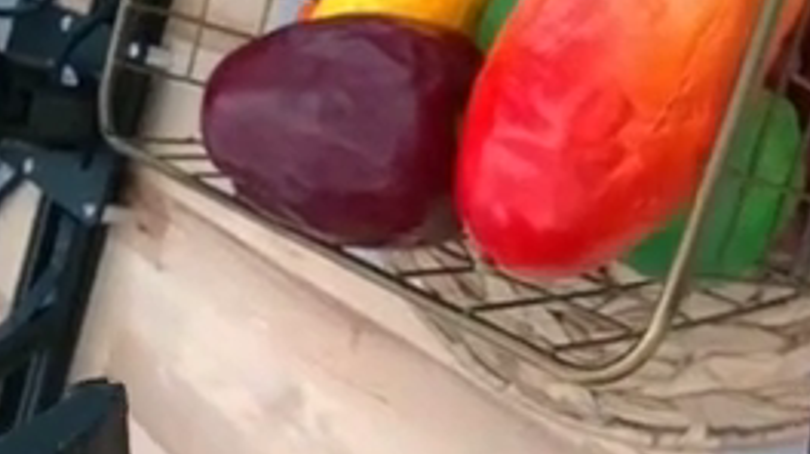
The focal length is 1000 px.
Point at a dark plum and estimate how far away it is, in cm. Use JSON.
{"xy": [335, 93], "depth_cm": 26.5}
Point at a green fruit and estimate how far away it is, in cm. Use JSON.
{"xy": [759, 185], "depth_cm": 25.4}
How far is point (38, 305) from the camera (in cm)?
66.6
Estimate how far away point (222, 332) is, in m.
0.567
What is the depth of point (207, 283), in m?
0.583
